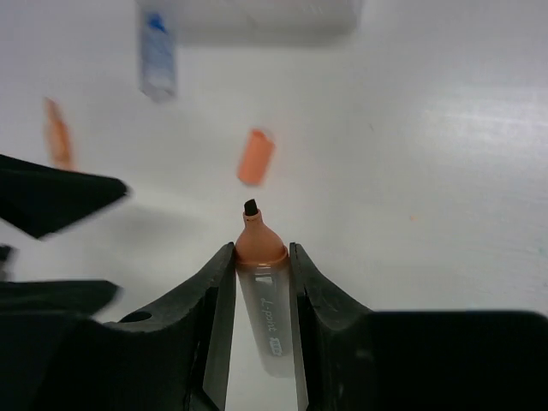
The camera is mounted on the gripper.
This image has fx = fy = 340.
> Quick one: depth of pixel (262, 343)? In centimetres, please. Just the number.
16.9
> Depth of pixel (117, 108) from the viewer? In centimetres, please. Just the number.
37.0
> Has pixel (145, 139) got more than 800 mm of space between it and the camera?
nope
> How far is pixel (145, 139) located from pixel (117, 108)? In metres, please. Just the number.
0.055
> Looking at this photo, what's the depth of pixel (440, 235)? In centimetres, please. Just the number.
24.1
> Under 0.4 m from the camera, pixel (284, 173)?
yep
